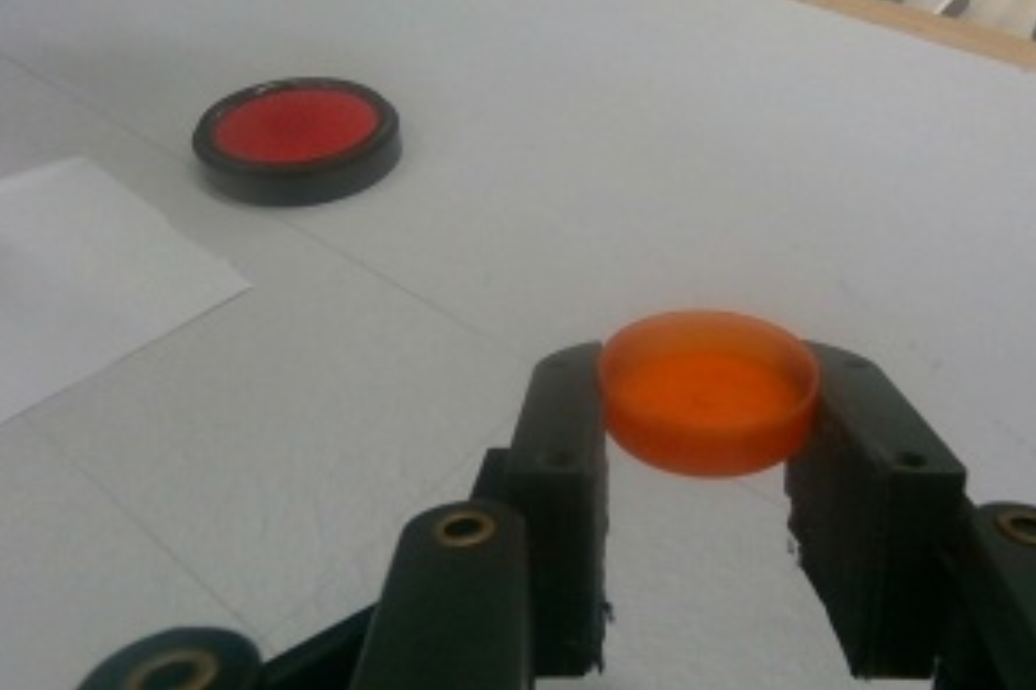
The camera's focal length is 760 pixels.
Question: Hit the shallow orange cap at (708, 373) from its left side, as seen in the image: would it move toward the picture's middle?
Answer: no

Question: Is the shallow orange cap at (708, 373) closest to the left or right edge of the photo?
Answer: right

